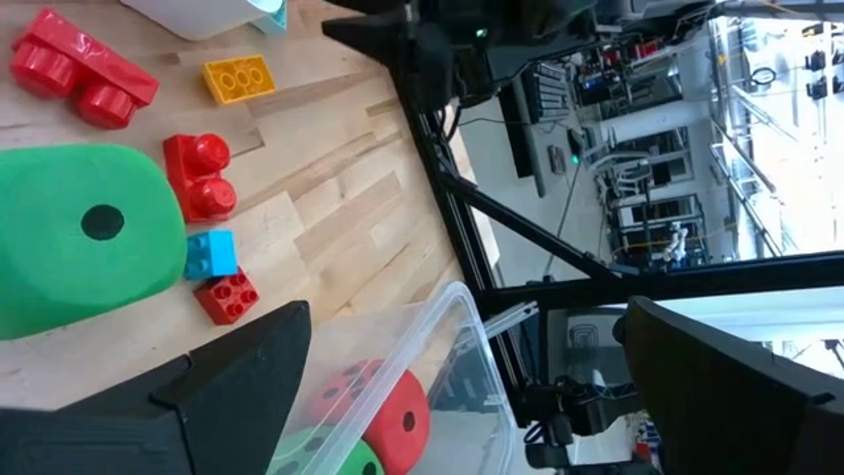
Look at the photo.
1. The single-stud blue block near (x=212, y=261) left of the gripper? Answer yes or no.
Yes.
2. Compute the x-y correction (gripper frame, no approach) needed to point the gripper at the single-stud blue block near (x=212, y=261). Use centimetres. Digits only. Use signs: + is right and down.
[-15.6, 5.7]
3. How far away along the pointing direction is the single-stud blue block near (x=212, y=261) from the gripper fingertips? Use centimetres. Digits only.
17.2
